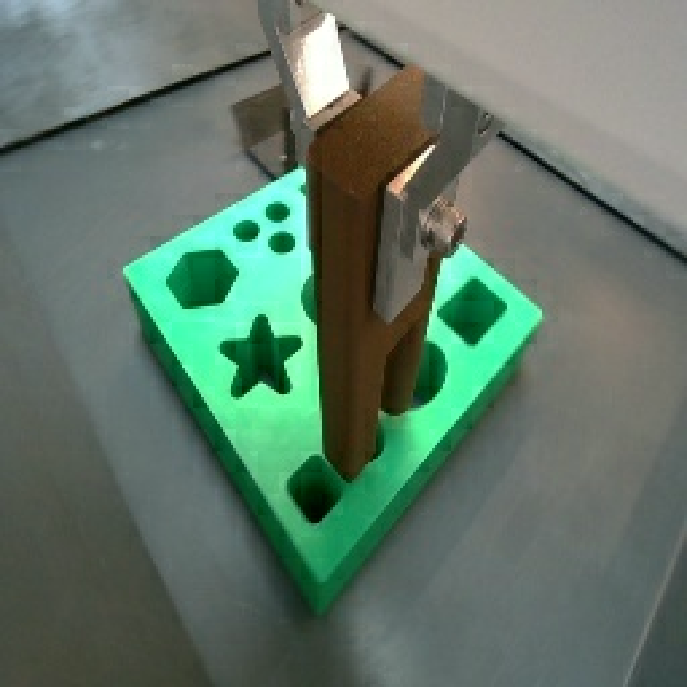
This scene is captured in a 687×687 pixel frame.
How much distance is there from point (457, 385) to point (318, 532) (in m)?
0.122

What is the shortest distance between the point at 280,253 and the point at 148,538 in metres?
0.191

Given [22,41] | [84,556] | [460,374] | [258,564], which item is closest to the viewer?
[84,556]

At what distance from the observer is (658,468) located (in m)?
0.320

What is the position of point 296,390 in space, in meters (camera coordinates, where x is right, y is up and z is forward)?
(-0.025, -0.021, 0.273)

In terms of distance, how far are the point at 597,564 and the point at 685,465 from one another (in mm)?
113

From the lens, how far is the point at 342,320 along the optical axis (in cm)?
16.0

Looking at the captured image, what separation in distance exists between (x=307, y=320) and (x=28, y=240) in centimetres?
29.5

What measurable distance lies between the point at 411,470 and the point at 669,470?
223mm

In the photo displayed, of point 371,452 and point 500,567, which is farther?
point 500,567

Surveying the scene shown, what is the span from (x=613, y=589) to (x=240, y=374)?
0.275 meters

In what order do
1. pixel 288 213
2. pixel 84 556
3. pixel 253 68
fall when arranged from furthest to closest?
pixel 253 68, pixel 288 213, pixel 84 556

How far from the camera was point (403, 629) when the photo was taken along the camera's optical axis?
0.827 feet

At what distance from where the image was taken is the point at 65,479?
253mm

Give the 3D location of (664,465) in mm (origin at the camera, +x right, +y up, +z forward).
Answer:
(254, -69, 322)

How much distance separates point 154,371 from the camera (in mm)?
333

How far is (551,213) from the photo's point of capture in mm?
479

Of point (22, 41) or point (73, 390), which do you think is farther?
point (22, 41)

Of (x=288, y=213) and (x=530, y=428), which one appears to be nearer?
(x=530, y=428)

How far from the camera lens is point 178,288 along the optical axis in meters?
0.332

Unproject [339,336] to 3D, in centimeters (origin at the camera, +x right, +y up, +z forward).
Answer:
(0.2, 0.3, 16.8)

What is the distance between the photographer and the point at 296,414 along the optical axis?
264 millimetres

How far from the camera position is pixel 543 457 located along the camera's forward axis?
12.52 inches
